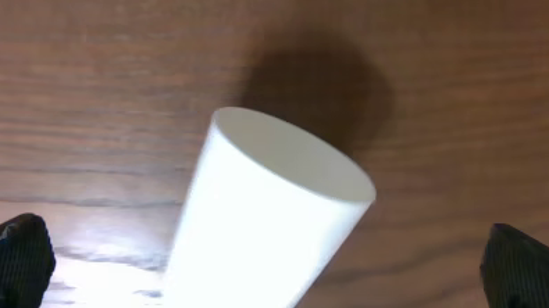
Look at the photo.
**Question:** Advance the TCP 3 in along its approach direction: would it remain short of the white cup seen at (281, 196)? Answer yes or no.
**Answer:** no

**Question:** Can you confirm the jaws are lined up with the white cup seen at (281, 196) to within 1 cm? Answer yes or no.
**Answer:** no

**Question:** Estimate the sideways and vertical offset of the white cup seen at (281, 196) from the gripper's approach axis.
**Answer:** right 0.3 in, down 0.8 in

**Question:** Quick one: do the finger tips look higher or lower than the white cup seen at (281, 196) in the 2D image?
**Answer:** lower

